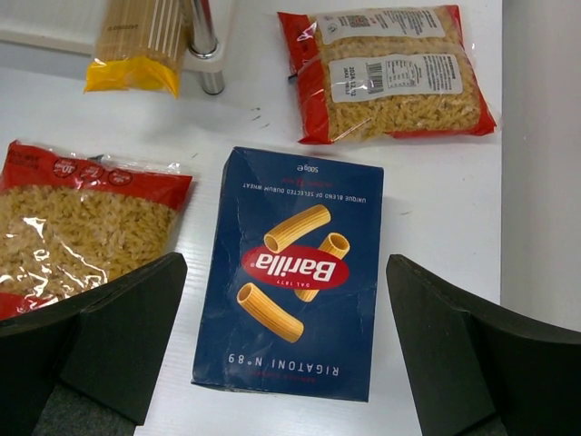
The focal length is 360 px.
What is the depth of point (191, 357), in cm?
33.8
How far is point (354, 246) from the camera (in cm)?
30.3
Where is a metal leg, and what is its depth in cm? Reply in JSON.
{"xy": [198, 44], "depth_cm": 32.5}
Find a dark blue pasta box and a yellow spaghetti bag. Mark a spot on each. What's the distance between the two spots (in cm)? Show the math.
Dark blue pasta box: at (289, 313), depth: about 28.9 cm
Yellow spaghetti bag: at (142, 43), depth: about 29.3 cm
Gap in the image plane: about 25.4 cm
Depth gap = 29.3 - 28.9 = 0.4 cm
Straight-line distance = sqrt(gap in the image plane^2 + depth gap^2) = sqrt(25.4^2 + 0.4^2) = 25.4 cm
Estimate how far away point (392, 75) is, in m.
0.38
